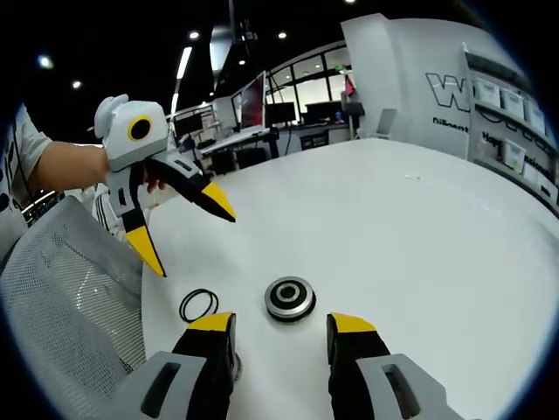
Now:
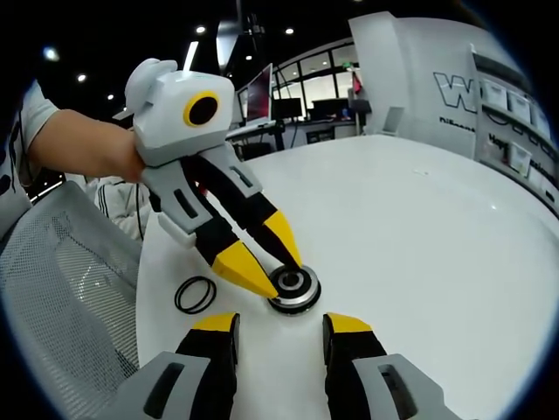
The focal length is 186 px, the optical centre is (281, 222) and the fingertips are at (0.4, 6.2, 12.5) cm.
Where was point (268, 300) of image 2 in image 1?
[267, 310]
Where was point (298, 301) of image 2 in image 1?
[295, 311]
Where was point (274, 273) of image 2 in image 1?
[272, 286]
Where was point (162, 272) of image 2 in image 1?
[164, 284]
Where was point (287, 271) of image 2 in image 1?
[284, 284]
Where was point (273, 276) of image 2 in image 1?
[271, 288]
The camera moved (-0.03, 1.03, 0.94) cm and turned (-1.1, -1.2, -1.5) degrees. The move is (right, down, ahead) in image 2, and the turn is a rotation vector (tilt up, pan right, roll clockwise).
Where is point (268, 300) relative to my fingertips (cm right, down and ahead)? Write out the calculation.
Same point in image 1: (267, 310)
Lens distortion: small
Corrected for the turn = (267, 310) rotated by (1.1, 1.2, 1.5) degrees = (269, 305)
Shift in y = 305 - 300 = 5 px, too small to triangulate
Depth by eye ≈ 13.5 cm
Right of the camera ≈ -1.0 cm
Down from the camera ≈ 6.0 cm
Offset = (right, down, depth) - fingertips = (-1.0, 6.0, 13.5) - (0.4, 6.2, 12.5) = (-1.4, -0.2, 1.0) cm
Between the fingers? maybe
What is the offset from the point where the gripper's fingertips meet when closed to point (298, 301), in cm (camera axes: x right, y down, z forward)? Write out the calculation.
Same point in image 1: (295, 311)
Lens distortion: small
Corrected for the turn = (295, 311) rotated by (1.1, 1.2, 1.5) degrees = (297, 307)
Shift in y = 307 - 301 = 6 px, too small to triangulate
Depth by eye ≈ 12.1 cm
Right of the camera ≈ 1.2 cm
Down from the camera ≈ 5.5 cm
Offset = (right, down, depth) - fingertips = (1.2, 5.5, 12.1) - (0.4, 6.2, 12.5) = (0.8, -0.7, -0.4) cm
Between the fingers? yes
